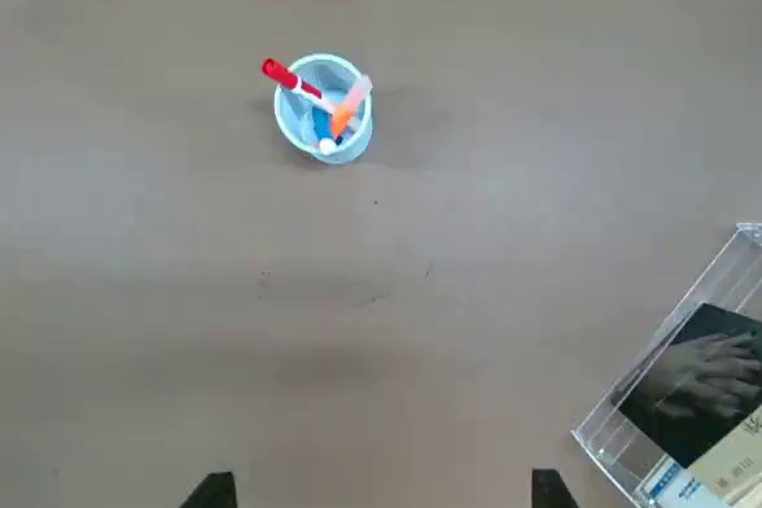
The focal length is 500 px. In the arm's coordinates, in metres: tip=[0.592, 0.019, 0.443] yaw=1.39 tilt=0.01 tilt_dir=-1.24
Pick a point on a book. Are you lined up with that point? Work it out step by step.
Book: pixel (730, 395)
Going straight down, the gripper lands at: (413, 299)
Offset right in the image: about 0.302 m
Offset up in the image: about -0.079 m
Image right, in the arm's axes = (cos(yaw), sin(yaw)) = (cos(1.39), sin(1.39)) = (0.180, 0.984)
Image up, in the arm's axes = (-sin(yaw), cos(yaw)) = (-0.984, 0.180)
Move = offset right * image right + offset up * image up = 0.302 * (0.180, 0.984) + (-0.079) * (-0.984, 0.180) = (0.132, 0.283) m
New position = tip + move = (0.592, 0.019) + (0.132, 0.283) = (0.724, 0.302) m
Length of the move = sqrt(0.132^2 + 0.283^2) = 0.312 m
Lined up (within 0.02 m)? 0.312 >= 0.02, so no
